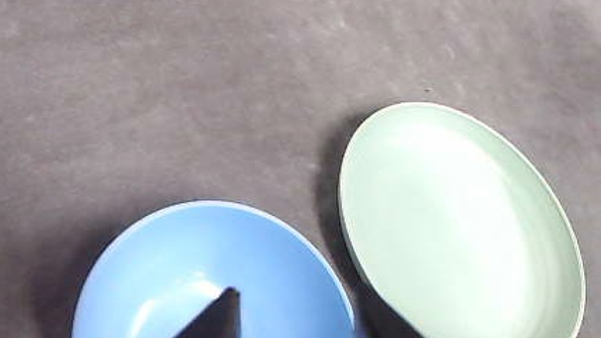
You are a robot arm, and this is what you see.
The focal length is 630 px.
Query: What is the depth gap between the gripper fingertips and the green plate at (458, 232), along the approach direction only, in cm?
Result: roughly 29.8 centimeters
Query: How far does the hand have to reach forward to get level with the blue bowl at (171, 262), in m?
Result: roughly 0.184 meters
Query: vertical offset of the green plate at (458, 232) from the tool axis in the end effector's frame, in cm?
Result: down by 14.0 centimeters
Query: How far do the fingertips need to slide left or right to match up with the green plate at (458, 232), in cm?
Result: right by 11.2 centimeters
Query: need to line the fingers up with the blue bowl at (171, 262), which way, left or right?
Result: left
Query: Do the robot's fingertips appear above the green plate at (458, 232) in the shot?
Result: no
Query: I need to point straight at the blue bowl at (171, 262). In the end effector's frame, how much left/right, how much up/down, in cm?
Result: left by 6.7 centimeters, then down by 9.8 centimeters
